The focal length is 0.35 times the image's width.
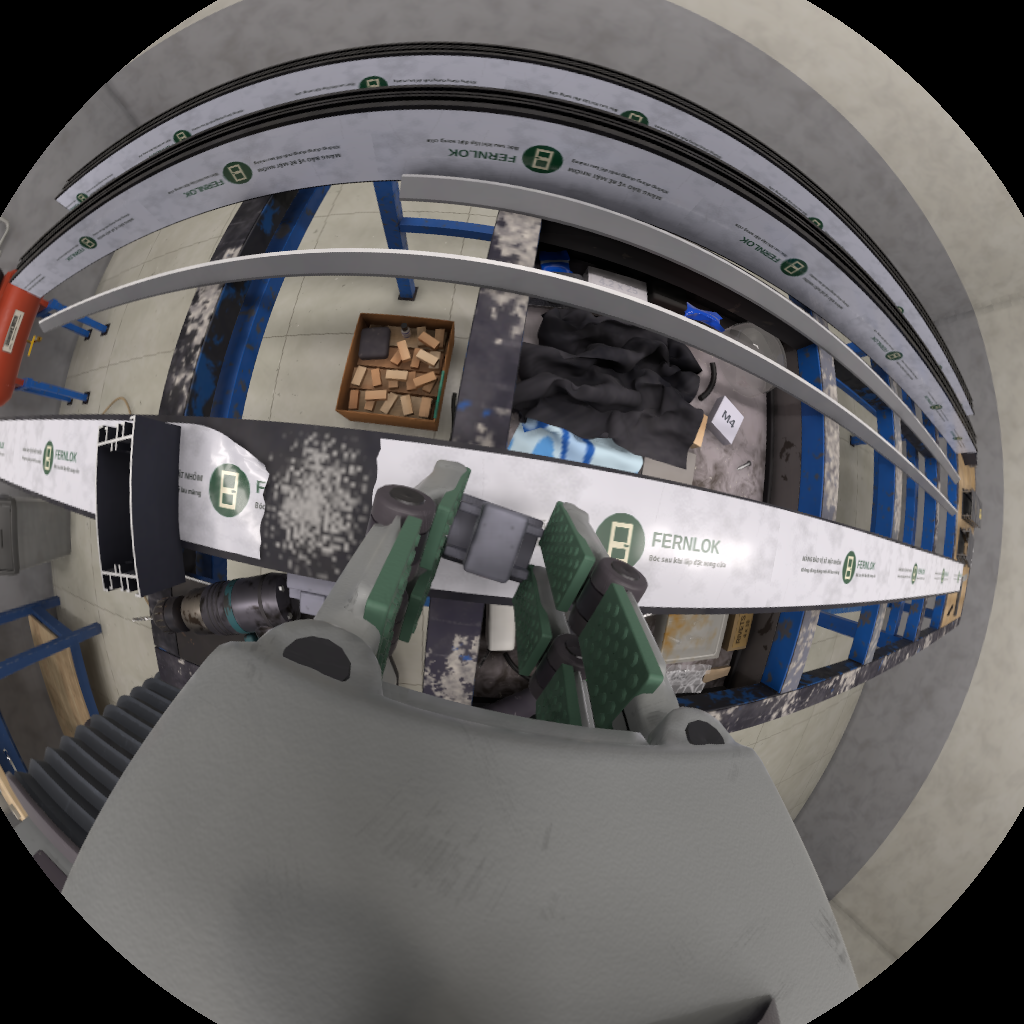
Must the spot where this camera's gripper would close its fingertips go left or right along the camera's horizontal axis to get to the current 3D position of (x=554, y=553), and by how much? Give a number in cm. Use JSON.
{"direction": "right", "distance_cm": 2.2}

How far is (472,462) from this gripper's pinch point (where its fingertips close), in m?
0.07

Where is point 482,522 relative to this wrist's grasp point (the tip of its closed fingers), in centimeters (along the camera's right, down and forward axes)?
(-0.3, -1.4, 0.1)

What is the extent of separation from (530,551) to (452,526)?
1.33 inches

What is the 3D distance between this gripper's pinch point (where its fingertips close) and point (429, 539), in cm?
3.9

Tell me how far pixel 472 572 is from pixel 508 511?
0.085 feet

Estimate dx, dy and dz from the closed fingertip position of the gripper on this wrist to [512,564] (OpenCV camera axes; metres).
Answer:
(0.008, 0.002, 0.003)

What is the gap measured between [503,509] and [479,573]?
2.5 cm

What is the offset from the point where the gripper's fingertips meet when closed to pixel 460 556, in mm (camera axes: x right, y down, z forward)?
(-13, 0, 8)

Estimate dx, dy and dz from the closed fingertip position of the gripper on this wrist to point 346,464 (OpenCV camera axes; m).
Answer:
(-0.082, -0.043, 0.049)

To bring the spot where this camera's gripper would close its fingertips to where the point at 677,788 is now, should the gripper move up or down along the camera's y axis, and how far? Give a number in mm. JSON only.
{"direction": "down", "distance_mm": 16}

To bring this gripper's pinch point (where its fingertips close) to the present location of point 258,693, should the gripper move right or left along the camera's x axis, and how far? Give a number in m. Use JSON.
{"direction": "left", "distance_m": 0.017}

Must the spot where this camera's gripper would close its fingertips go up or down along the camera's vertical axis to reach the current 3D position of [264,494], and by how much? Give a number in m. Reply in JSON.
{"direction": "up", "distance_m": 0.028}

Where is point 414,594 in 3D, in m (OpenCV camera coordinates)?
(-0.029, 0.024, 0.101)

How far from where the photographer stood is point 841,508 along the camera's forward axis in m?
1.30

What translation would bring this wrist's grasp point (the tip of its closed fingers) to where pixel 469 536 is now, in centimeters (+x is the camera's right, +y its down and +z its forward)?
(-1.0, -0.8, 1.5)

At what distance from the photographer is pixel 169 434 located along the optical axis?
145 mm

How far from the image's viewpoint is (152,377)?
80.3 centimetres

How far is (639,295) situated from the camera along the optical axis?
0.34 meters

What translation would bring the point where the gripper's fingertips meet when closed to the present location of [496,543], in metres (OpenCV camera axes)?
(0.002, -0.006, 0.002)
